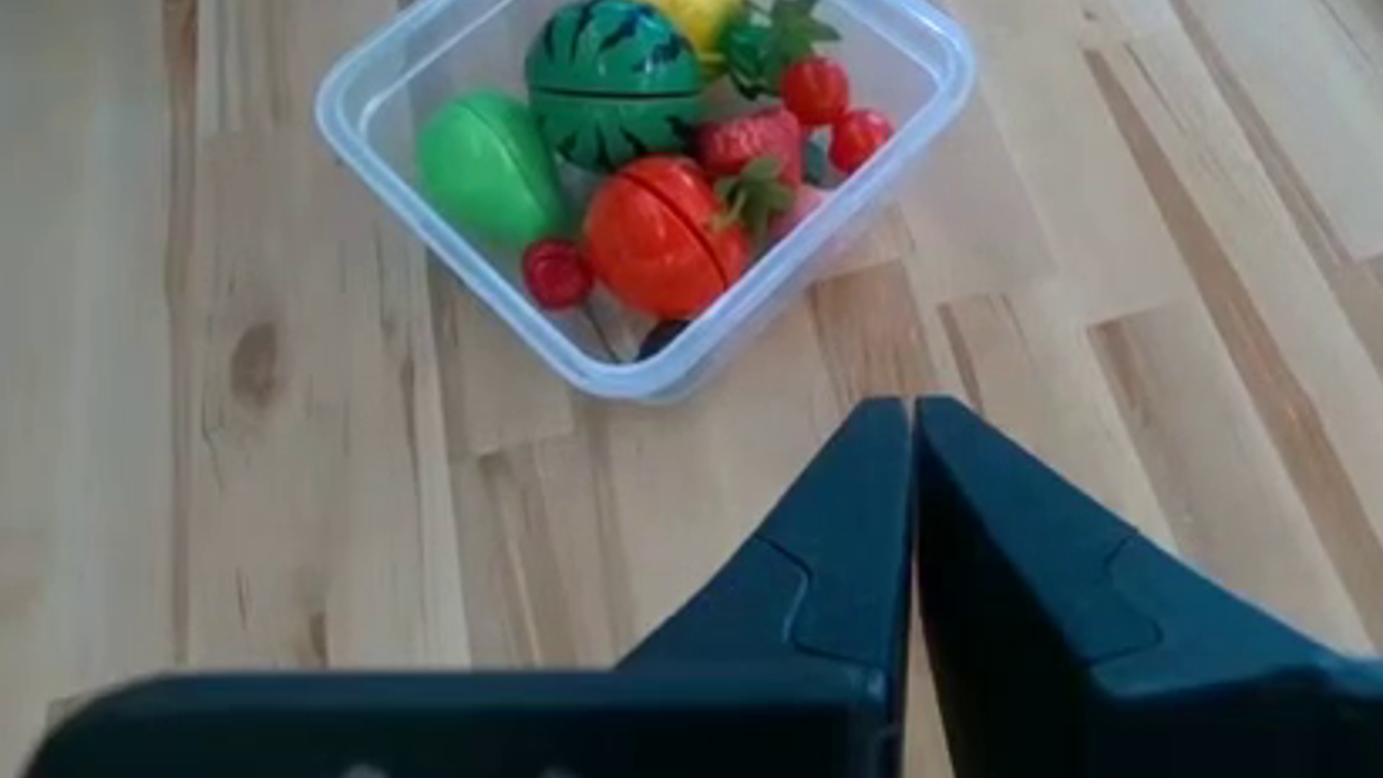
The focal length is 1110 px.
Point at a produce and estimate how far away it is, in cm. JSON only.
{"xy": [482, 156], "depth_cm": 37.5}
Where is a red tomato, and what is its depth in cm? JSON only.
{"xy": [664, 254], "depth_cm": 35.0}
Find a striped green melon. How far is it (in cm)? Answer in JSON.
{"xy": [610, 65], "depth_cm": 36.5}
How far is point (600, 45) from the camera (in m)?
0.367
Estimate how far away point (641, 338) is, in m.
0.389
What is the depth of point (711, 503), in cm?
36.1
